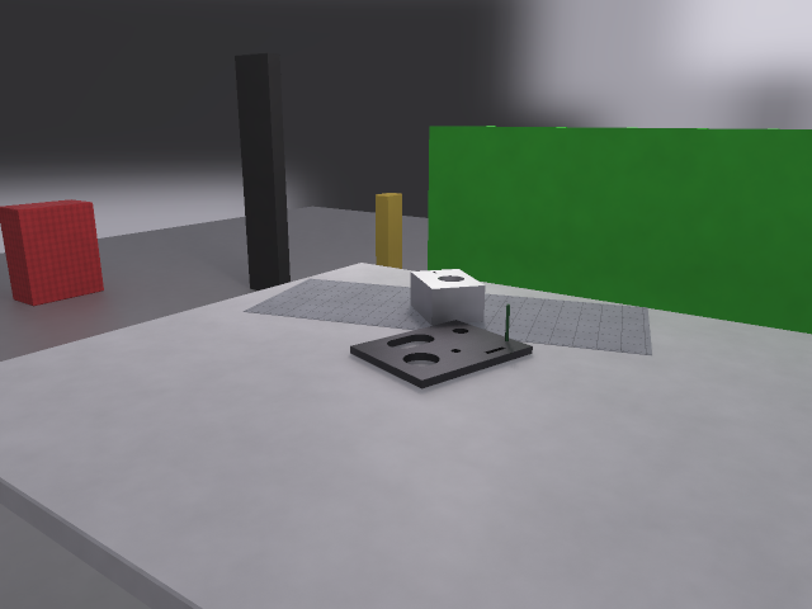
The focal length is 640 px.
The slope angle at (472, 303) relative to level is 90°.
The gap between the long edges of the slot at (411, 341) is 4.0 centimeters.
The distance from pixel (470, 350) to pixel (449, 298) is 15.1 centimeters.
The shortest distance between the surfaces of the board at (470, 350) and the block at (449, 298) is 1.2 centimeters.
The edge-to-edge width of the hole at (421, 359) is 4.7 centimeters.
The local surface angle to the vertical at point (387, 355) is 89°.
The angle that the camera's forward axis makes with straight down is 74°.
